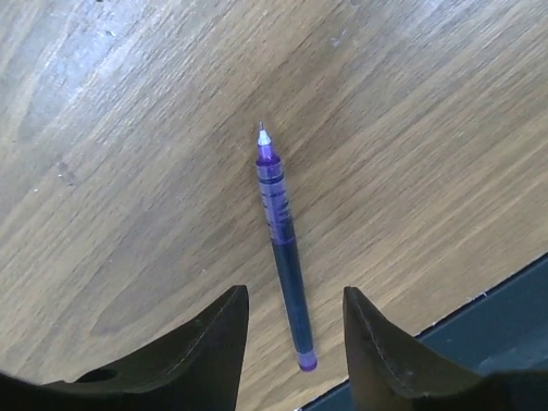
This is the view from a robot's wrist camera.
the purple pen at (270, 167) lateral displacement from the jaws - 0.008 m left.
forward end effector travel left to the purple pen at (270, 167) - 0.034 m.
